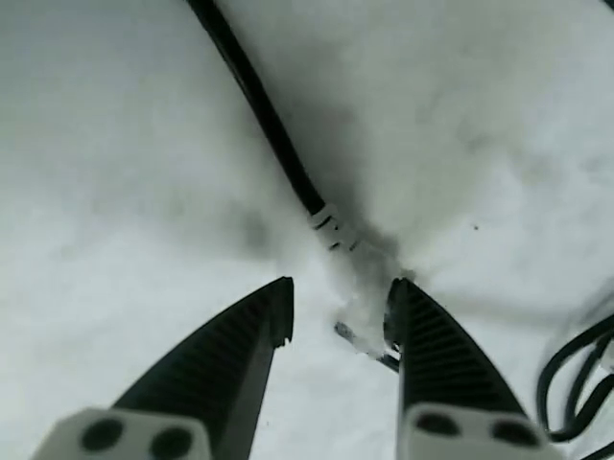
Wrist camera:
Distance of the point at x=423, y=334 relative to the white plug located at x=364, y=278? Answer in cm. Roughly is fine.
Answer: roughly 4 centimetres
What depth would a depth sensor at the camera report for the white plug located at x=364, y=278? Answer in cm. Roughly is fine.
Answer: roughly 14 centimetres
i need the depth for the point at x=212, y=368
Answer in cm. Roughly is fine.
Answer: roughly 9 centimetres
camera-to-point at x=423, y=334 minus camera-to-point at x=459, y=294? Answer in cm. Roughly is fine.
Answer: roughly -6 centimetres
